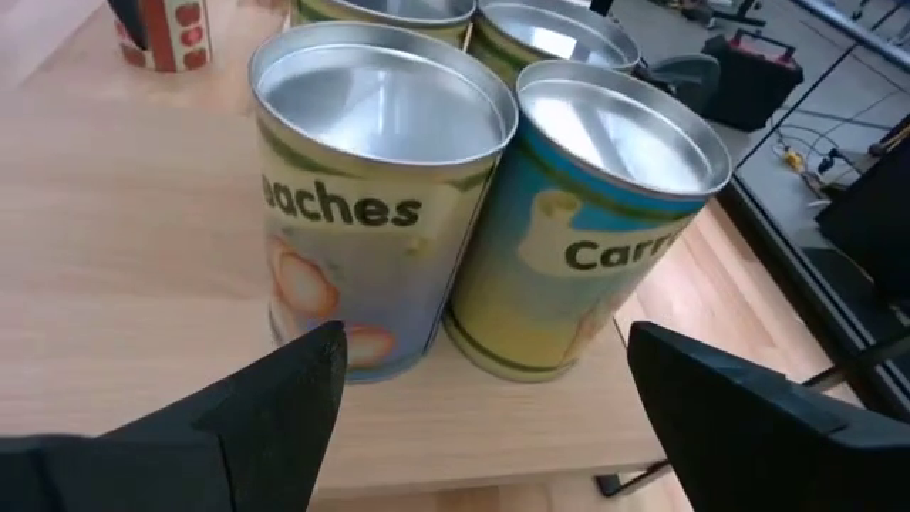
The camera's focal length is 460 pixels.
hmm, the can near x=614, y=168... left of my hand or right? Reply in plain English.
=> I'd say right.
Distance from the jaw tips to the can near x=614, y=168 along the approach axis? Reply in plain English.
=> Still 0.029 meters.
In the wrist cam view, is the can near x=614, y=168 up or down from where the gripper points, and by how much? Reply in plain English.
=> It's 0.035 meters up.
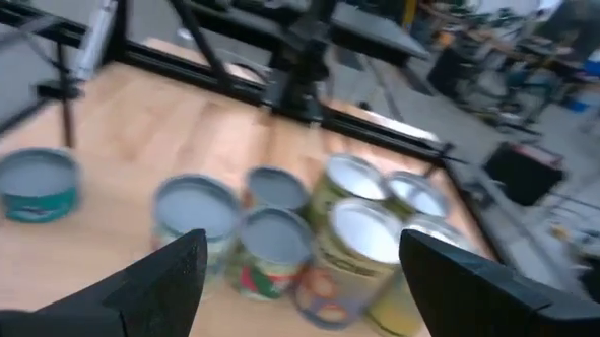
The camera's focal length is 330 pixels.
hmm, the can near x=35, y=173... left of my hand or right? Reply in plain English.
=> I'd say left.
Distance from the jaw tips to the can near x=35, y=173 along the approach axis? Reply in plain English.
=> Still 0.172 meters.
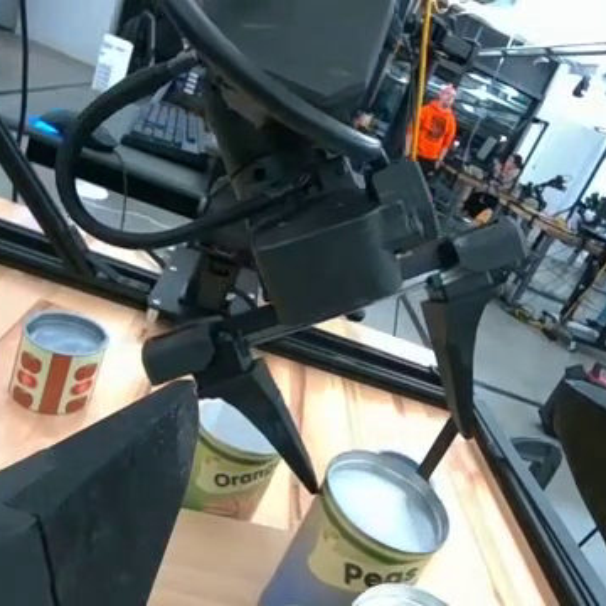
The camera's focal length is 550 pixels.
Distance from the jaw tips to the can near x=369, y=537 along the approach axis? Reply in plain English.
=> Still 0.099 meters.
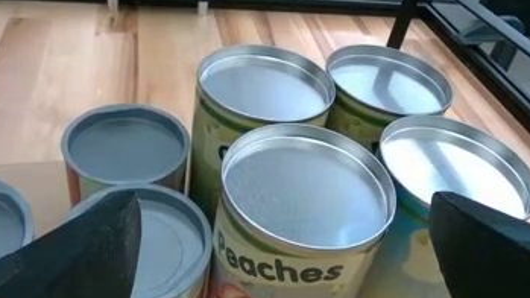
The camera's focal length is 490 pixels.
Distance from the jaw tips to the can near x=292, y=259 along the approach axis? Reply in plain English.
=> Still 0.046 meters.
